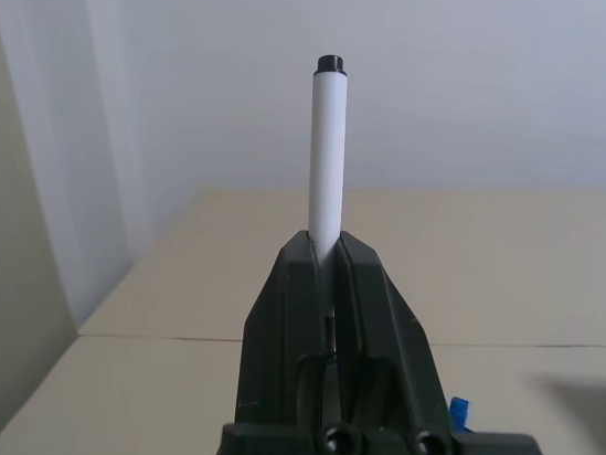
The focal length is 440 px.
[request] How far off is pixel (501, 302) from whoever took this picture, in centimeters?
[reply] 58.2
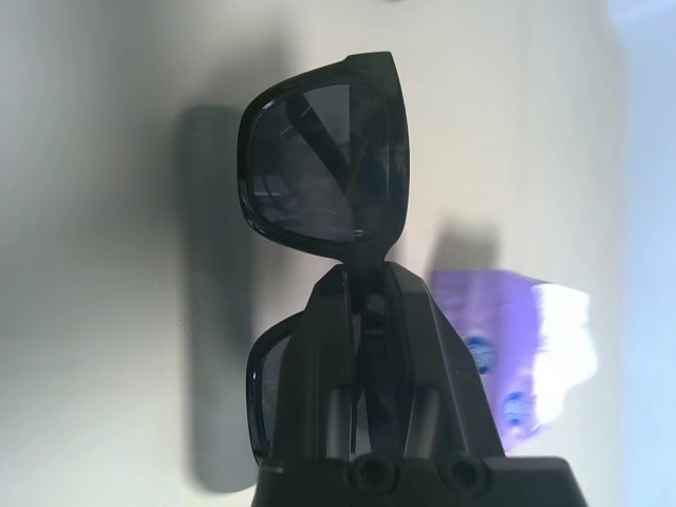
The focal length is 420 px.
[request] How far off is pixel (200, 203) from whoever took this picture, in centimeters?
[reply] 19.1
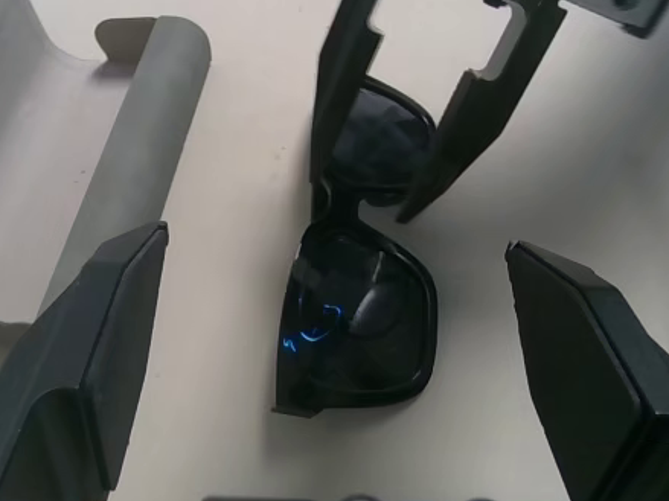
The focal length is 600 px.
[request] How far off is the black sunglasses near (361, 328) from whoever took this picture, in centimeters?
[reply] 21.2
